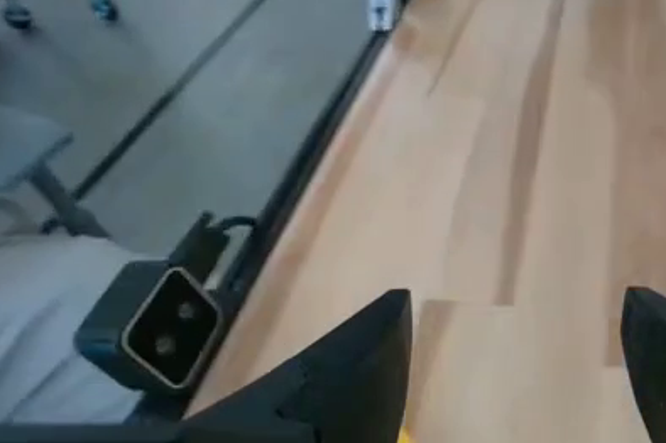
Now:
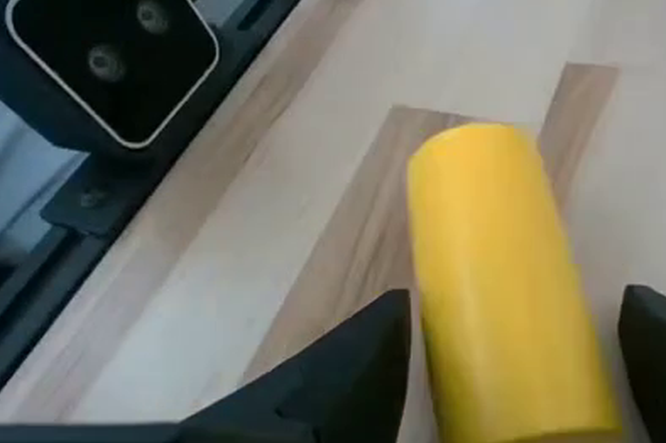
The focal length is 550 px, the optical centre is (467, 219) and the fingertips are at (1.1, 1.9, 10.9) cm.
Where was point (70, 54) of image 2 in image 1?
[148, 346]
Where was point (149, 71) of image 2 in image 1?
[185, 342]
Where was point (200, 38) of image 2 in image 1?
[210, 313]
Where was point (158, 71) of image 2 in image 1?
[188, 340]
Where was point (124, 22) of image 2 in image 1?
[173, 319]
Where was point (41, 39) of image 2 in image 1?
[137, 344]
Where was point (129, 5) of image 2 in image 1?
[175, 310]
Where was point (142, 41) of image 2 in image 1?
[181, 326]
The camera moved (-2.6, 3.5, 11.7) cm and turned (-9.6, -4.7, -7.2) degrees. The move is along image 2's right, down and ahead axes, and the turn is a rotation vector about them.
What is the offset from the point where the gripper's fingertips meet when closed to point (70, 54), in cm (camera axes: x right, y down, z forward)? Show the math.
Match in image 1: (148, 346)
Lens distortion: small
Corrected for the turn = (148, 346) rotated by (9.6, 4.7, 7.2) degrees = (204, 213)
Parallax in y = 213 - 54 = 159 px
Pixels from centre = 213 - 219 = -6 px
Depth = (focal length · move down - pixels from centre · move ahead) / parallax = (550 · 3.5 - (-6) · 11.7) / 159 = (1925 - (-70.2)) / 159 = 1995.2 / 159 = 12.5 cm
Right of the camera ≈ -9.2 cm
Down from the camera ≈ -3.8 cm
From the fingertips = (right, down, depth) - fingertips = (-9.2, -3.8, 12.5) - (1.1, 1.9, 10.9) = (-10.3, -5.7, 1.6) cm
Between the fingers? no
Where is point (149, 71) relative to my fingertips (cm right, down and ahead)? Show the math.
Match in image 1: (185, 342)
Lens distortion: small
Corrected for the turn = (185, 342) rotated by (9.6, 4.7, 7.2) degrees = (237, 214)
Parallax in y = 214 - 71 = 143 px
Pixels from centre = 214 - 219 = -5 px
Depth = (focal length · move down - pixels from centre · move ahead) / parallax = (550 · 3.5 - (-5) · 11.7) / 143 = (1925 - (-58.5)) / 143 = 1983.5 / 143 = 13.9 cm
Right of the camera = (x - centre x) · depth / focal length = (149 - 467) · 13.9 / 550 = -8.0 cm
Down from the camera = (y - centre y) · depth / focal length = (71 - 219) · 13.9 / 550 = -3.7 cm
From the fingertips = (right, down, depth) - fingertips = (-8.0, -3.7, 13.9) - (1.1, 1.9, 10.9) = (-9.1, -5.6, 3.0) cm
Between the fingers? no
